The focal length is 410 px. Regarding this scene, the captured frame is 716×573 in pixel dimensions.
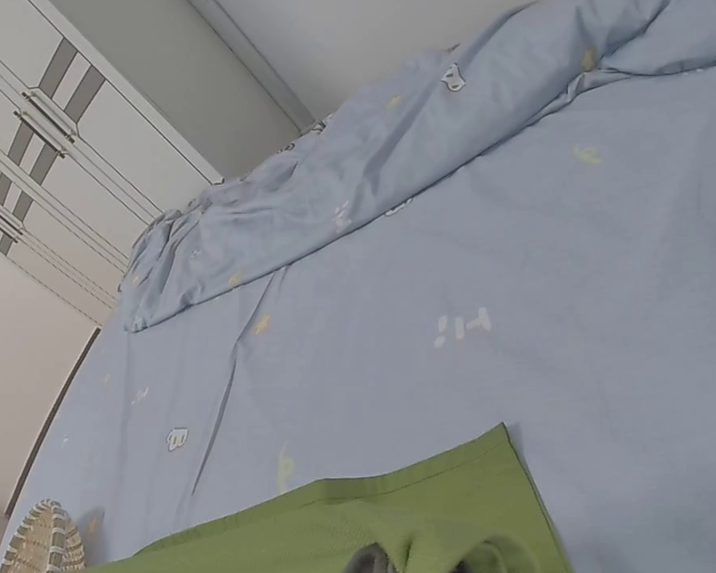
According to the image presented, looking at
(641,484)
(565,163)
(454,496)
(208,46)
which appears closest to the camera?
(641,484)

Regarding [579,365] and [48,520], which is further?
[48,520]

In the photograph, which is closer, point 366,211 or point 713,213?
point 713,213

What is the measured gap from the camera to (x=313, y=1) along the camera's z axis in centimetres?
129.0

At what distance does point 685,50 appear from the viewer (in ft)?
1.17

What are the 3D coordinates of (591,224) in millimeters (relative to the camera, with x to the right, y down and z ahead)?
(194, -56, 317)

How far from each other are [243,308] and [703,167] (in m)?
0.60

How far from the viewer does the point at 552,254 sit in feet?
1.06

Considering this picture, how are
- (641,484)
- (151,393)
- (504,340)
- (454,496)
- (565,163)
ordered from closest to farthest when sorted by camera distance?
(641,484) < (454,496) < (504,340) < (565,163) < (151,393)

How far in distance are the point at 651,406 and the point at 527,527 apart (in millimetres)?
101

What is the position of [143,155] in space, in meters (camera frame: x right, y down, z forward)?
(-0.698, -0.432, 1.269)

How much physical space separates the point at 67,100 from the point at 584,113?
4.705 ft

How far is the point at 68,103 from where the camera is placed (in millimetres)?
1148

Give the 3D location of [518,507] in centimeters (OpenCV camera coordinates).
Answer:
(9.2, 12.7, 20.8)

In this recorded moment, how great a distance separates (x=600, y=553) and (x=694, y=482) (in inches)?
2.47

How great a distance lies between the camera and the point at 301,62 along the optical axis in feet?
4.83

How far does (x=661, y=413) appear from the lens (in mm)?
191

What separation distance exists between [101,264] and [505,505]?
2.04 m

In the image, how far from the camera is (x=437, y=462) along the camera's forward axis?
0.862 ft

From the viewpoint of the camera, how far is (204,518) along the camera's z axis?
374 mm

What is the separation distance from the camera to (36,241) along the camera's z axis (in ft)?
5.73

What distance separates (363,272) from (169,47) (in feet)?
4.03

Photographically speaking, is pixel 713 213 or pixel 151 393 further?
pixel 151 393
